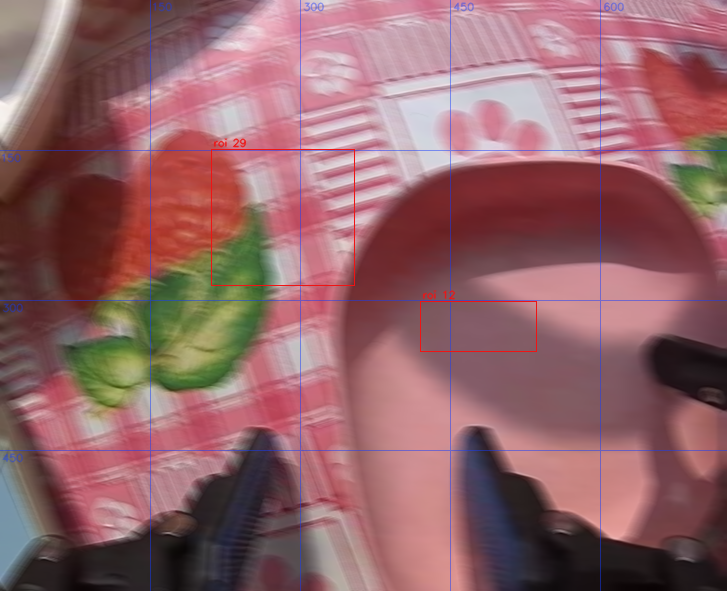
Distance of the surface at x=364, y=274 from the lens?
11.8 centimetres
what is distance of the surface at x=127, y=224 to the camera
13.0 centimetres
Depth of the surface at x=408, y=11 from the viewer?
14.1 centimetres
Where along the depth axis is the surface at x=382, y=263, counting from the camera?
11.9 centimetres
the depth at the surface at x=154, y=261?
13.0 centimetres
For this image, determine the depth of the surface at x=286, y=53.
13.7 centimetres
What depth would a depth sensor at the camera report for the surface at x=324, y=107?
13.7 centimetres
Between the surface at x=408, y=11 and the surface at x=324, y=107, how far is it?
5.5 centimetres
